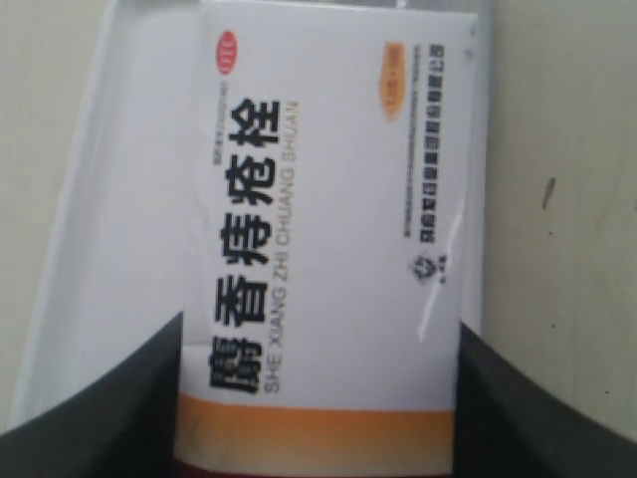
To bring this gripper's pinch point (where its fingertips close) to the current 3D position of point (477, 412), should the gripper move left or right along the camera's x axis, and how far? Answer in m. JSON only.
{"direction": "right", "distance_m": 0.027}

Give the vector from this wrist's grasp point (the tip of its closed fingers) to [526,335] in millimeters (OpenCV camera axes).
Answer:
(78, 13, 68)

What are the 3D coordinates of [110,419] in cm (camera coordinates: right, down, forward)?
(-3.0, 2.9, 7.1)

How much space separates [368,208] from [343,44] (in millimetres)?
30

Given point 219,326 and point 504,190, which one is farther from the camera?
point 504,190

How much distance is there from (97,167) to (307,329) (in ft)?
0.68

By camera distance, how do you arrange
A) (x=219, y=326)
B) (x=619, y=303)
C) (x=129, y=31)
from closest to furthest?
(x=219, y=326) → (x=619, y=303) → (x=129, y=31)

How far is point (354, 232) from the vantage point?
3.40 inches

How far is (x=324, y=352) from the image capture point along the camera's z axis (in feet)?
0.28

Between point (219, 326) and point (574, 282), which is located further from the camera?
point (574, 282)

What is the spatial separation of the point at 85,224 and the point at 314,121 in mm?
199

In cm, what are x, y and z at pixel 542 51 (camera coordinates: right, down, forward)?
(9.7, -7.1, 21.2)

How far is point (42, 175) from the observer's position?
262 millimetres

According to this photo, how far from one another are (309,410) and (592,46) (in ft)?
0.66

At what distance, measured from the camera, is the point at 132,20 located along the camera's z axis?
0.894ft

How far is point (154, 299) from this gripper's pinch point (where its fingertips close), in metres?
0.13

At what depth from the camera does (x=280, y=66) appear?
0.09m

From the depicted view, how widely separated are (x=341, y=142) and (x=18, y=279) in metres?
0.23

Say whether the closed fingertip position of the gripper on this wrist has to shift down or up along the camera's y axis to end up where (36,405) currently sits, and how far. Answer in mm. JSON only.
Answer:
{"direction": "down", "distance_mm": 55}

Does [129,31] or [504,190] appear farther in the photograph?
[129,31]

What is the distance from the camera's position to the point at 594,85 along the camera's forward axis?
20.4 centimetres

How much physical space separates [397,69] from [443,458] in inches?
2.72

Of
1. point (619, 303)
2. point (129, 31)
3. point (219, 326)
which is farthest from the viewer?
point (129, 31)

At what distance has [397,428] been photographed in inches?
3.34

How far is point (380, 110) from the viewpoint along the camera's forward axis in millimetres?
87

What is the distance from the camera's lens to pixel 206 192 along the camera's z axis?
0.09 m

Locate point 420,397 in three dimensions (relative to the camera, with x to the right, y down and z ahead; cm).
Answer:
(1.8, 3.2, 8.7)
